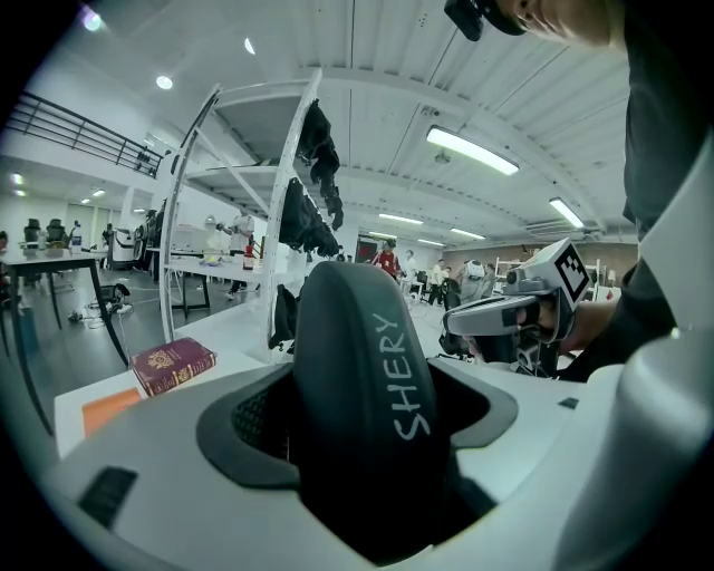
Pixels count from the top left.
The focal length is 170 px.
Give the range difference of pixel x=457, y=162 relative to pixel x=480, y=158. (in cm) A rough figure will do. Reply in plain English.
Pixel x=457, y=162 sits 81 centimetres further back.
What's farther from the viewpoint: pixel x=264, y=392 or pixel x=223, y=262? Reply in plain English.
The farther one is pixel x=223, y=262.
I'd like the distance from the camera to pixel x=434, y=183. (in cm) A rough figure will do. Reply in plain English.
311 centimetres from the camera.
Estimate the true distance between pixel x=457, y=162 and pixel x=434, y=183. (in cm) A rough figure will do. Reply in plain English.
Roughly 92 centimetres.
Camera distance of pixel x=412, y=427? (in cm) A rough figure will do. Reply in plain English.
7 centimetres, roughly.
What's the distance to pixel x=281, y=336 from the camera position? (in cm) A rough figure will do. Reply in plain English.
Roughly 60 centimetres.
